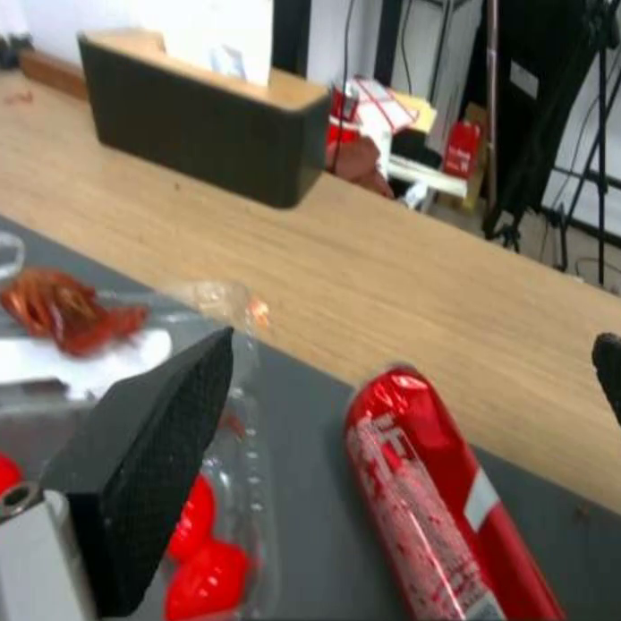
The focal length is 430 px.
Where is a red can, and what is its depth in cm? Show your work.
Pixel: (462, 560)
Opposite edges: (385, 544), (492, 486)
Size in pixels = √((492 − 385)² + (544 − 486)²) = 122 px
Physical size ≈ 5.4 cm
Depth = focal length × physical size ÷ size in pixels = 430 × 5.4 ÷ 122 = 19.0 cm
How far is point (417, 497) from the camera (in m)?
0.198
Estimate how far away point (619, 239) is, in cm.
236.4
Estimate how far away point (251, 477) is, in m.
0.211
